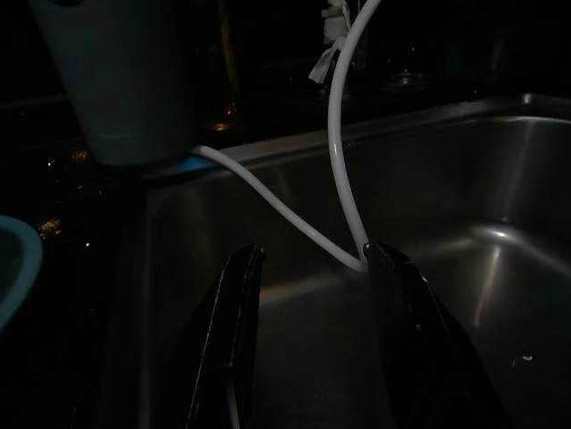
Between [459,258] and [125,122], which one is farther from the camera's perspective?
[459,258]

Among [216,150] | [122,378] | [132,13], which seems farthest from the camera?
[216,150]

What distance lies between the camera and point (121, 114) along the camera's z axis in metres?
0.310

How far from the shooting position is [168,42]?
31.3cm

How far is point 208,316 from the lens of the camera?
0.075 meters

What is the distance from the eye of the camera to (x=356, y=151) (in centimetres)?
42.5

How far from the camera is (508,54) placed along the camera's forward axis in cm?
47.2

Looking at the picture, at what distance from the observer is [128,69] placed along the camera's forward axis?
29.6 centimetres

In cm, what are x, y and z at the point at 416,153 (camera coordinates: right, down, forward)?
(16.2, -7.6, 45.2)

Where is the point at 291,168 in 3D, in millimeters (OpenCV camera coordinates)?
(7, -51, 407)

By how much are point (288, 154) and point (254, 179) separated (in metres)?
0.051

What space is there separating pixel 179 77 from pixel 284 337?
292 millimetres

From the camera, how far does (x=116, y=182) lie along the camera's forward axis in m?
0.318

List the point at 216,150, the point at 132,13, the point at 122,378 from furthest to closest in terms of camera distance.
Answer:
the point at 216,150 → the point at 132,13 → the point at 122,378

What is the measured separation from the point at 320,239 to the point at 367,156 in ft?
0.404

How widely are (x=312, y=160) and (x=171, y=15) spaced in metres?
0.196

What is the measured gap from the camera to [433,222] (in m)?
0.505

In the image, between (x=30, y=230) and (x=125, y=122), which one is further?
(x=125, y=122)

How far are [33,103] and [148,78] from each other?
19.0 centimetres

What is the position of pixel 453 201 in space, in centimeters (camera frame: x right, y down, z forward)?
(23.0, -1.8, 49.9)

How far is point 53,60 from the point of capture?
30.4cm

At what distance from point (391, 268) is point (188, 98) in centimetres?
31.2

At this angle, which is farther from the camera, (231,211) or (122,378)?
(231,211)
